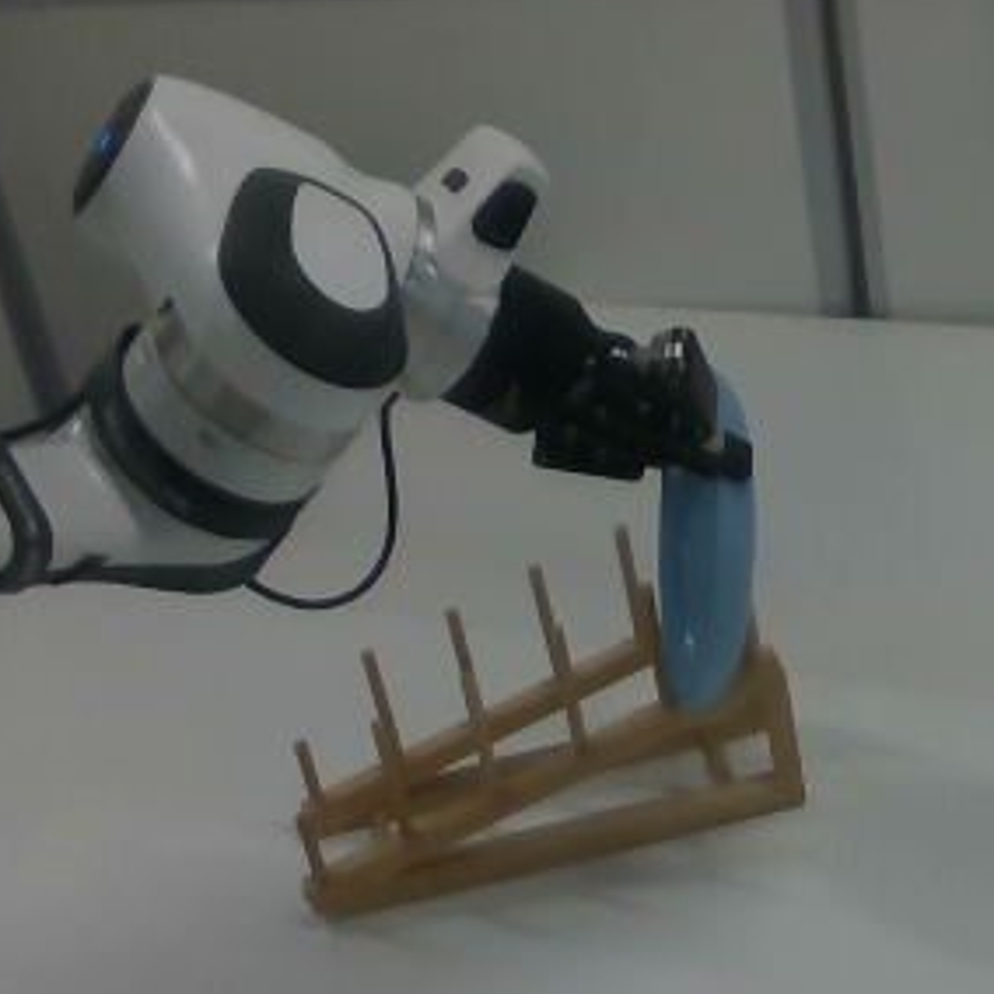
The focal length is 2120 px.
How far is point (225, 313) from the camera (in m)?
0.861
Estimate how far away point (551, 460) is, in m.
1.122
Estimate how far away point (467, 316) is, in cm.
98.6
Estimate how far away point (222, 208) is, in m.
0.890
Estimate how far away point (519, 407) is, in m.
1.031
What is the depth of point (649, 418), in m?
1.075
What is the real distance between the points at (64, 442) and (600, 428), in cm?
27.7
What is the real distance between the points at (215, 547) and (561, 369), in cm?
19.5
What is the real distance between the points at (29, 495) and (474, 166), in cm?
26.6
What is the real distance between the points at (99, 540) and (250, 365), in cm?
10.2
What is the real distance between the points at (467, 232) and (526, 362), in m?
0.069
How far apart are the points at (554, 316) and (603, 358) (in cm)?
3.2
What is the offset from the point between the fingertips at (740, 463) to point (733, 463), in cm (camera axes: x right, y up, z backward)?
-0.3, -0.3, 1.7
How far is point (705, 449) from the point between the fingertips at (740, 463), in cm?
3.4
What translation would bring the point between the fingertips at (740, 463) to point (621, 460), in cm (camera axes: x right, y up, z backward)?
-6.2, -0.1, 1.9
